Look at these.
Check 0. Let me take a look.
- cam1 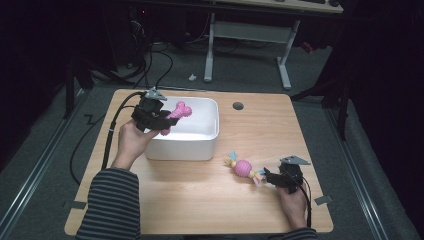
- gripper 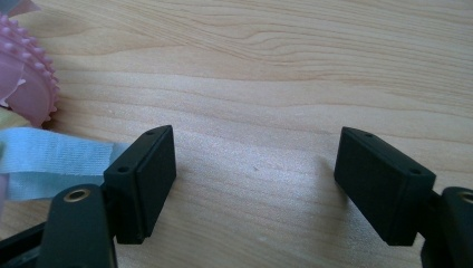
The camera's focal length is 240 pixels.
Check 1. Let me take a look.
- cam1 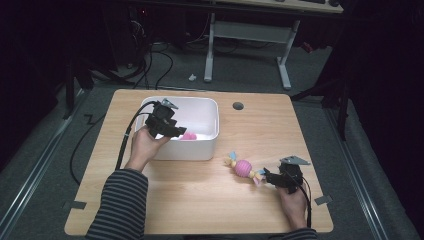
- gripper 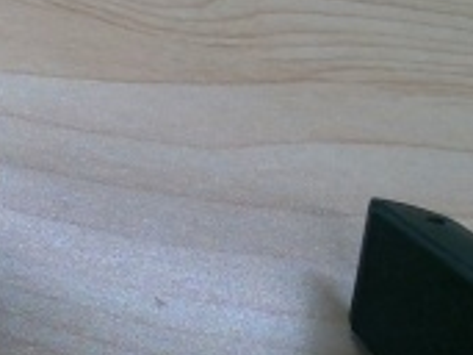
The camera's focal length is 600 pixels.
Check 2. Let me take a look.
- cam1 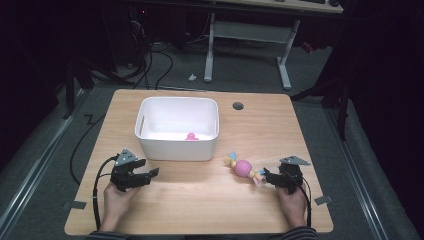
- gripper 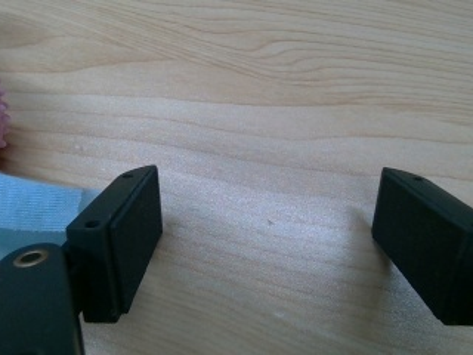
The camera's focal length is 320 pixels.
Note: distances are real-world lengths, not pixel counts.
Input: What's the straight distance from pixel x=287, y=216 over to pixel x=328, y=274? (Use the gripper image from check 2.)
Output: 0.022 m
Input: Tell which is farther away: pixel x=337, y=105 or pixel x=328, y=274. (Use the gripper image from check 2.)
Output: pixel x=337, y=105
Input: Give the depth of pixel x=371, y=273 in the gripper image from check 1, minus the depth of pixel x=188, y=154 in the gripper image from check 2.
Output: -0.025 m
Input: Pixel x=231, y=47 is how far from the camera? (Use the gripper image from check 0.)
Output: 0.139 m
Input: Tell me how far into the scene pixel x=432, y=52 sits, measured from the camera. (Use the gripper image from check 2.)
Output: 0.141 m
